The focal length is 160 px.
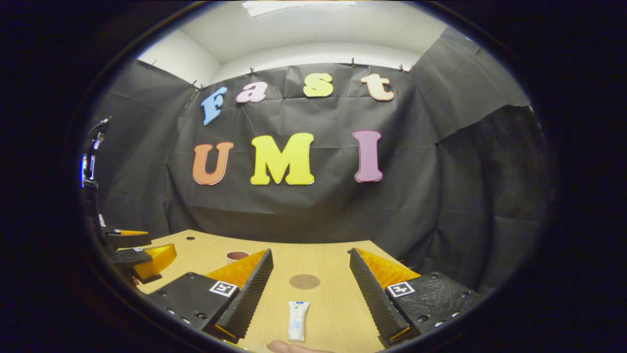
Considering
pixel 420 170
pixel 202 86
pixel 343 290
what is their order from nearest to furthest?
pixel 343 290 → pixel 420 170 → pixel 202 86

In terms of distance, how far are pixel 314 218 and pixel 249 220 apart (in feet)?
1.165

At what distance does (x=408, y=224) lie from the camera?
28.13 inches

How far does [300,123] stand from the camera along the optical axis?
905 millimetres

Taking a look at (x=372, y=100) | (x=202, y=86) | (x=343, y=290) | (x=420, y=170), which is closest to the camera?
(x=343, y=290)

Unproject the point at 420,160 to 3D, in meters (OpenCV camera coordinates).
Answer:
(0.613, -0.138, 0.752)

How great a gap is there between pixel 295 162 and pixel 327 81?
75.5 centimetres

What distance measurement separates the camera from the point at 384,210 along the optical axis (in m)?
0.760

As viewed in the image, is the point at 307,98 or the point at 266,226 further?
the point at 307,98

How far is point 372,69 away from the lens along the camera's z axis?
36.67 inches

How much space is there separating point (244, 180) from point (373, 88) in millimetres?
1113

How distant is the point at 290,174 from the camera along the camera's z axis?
0.840 metres

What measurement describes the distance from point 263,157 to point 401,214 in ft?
2.804

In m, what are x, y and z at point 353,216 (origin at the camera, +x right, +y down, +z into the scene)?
(0.207, 0.211, 0.786)

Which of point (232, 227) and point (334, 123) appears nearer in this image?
point (232, 227)

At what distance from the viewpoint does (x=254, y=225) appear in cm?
77.5

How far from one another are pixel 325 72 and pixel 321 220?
1.225m

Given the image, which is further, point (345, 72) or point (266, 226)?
point (345, 72)

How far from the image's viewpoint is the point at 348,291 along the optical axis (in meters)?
0.341

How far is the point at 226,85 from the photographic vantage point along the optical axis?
1013 millimetres

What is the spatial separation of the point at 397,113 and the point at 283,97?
0.784m

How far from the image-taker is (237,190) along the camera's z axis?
32.05 inches

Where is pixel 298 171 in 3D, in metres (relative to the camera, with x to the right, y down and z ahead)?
(-0.089, -0.060, 0.842)
